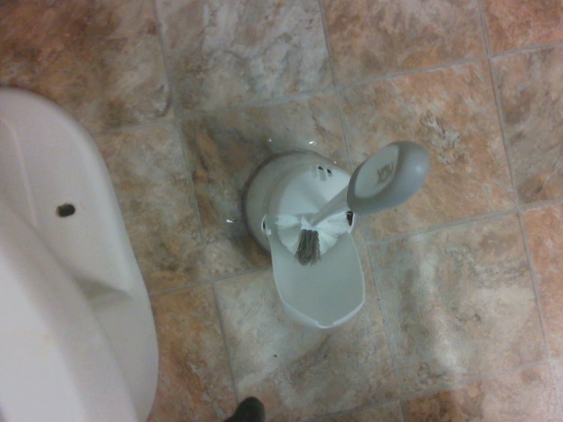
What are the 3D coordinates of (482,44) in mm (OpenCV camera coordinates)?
(255, -212, 711)

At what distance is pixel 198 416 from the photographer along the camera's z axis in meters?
0.679

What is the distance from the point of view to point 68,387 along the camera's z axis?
31.3 centimetres

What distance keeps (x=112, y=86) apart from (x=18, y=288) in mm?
405

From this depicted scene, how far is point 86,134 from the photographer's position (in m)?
0.650

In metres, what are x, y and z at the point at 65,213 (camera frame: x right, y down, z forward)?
(-0.241, 0.003, 0.631)

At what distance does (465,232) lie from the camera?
0.706m

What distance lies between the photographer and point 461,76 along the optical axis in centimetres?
70.6

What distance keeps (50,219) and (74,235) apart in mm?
32

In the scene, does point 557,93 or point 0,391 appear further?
point 557,93

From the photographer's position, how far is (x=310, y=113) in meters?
0.688

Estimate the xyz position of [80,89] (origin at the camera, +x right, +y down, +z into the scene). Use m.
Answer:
(-0.235, -0.142, 0.658)

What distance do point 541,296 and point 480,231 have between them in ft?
0.378

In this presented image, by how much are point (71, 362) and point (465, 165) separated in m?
0.540

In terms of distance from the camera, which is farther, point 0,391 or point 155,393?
point 155,393

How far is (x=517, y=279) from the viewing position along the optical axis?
2.337ft

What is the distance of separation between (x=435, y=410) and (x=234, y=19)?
54.7 centimetres

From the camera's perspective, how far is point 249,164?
2.233ft

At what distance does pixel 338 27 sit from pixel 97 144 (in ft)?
1.065

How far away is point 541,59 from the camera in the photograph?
0.719 m

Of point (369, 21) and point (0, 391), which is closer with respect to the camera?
point (0, 391)
